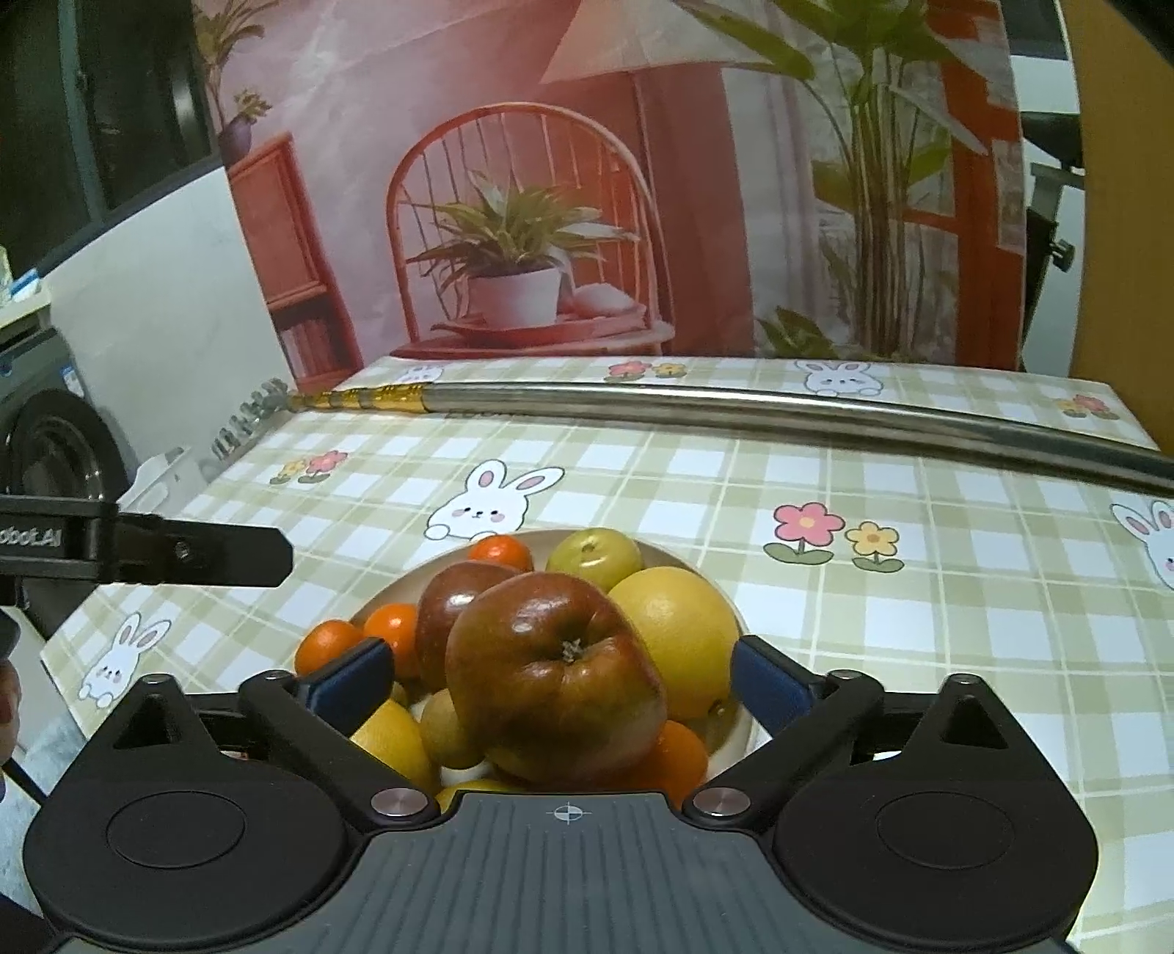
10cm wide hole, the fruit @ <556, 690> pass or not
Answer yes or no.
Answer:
Yes.
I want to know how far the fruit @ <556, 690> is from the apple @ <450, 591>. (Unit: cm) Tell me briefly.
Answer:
Between the fruit @ <556, 690> and the apple @ <450, 591>, the distance is 10.2cm.
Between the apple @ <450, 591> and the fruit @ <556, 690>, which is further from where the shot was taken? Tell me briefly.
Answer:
Of the two, the fruit @ <556, 690> and the apple @ <450, 591>, the farther is the apple.
